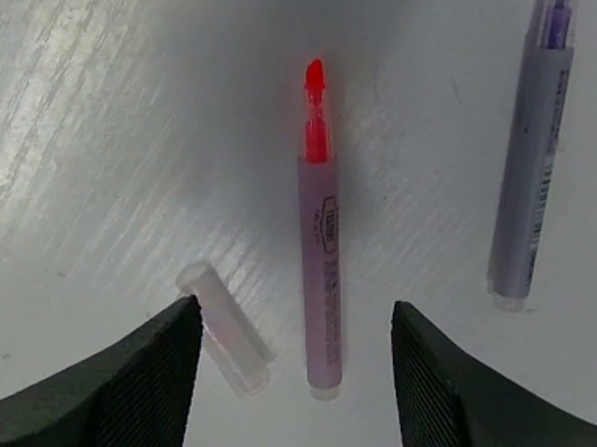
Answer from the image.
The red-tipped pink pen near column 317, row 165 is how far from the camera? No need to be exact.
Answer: 7 inches
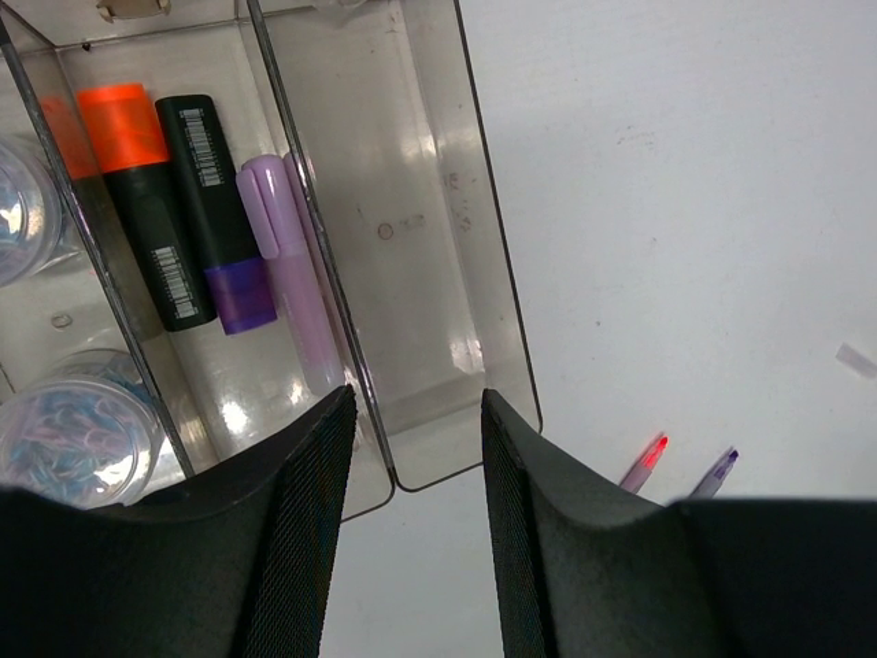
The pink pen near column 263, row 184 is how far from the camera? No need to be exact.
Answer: 9 inches
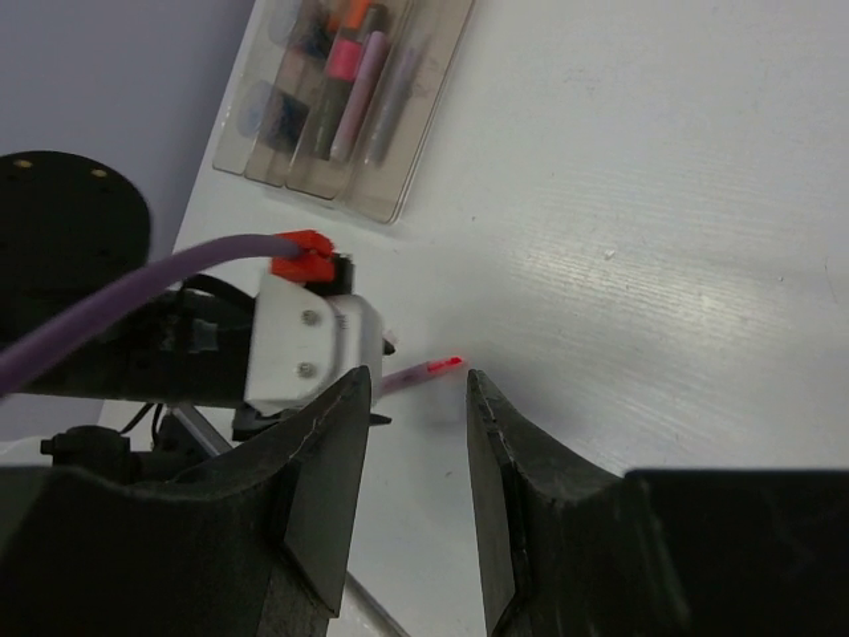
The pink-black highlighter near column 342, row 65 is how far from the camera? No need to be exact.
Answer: 18 inches
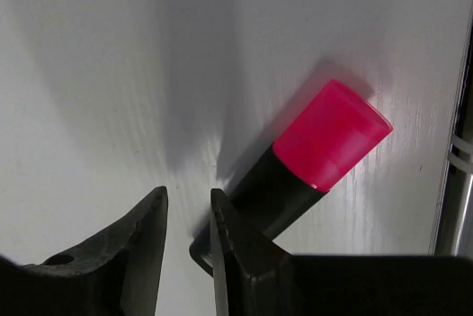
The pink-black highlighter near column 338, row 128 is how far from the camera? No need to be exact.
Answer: 5 inches
